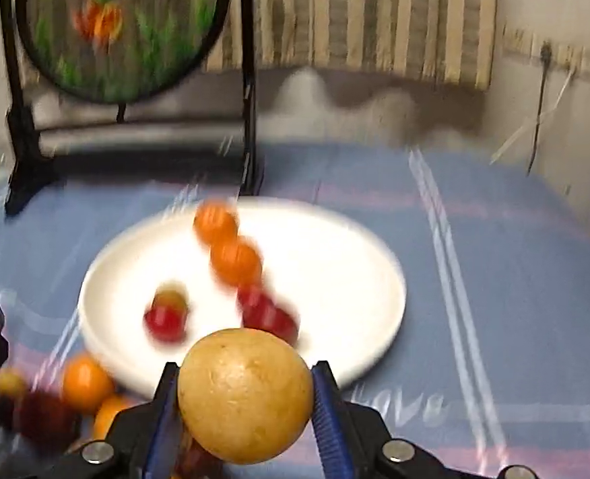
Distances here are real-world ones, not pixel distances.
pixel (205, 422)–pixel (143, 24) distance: 48cm
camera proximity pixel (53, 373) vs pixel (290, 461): Pixel (290, 461)
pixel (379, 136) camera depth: 112cm
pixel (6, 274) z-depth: 35cm
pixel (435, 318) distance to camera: 32cm
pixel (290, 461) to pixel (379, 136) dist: 102cm
